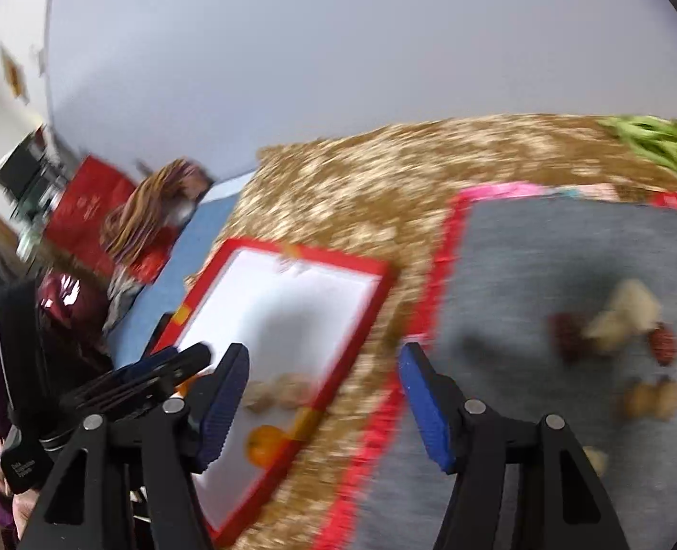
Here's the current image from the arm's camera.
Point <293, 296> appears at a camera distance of 28 centimeters.
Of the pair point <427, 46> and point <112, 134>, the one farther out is point <112, 134>.
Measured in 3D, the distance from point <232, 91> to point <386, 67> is 26 centimeters.
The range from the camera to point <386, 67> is 27 centimeters.
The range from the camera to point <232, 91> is 39 centimeters.
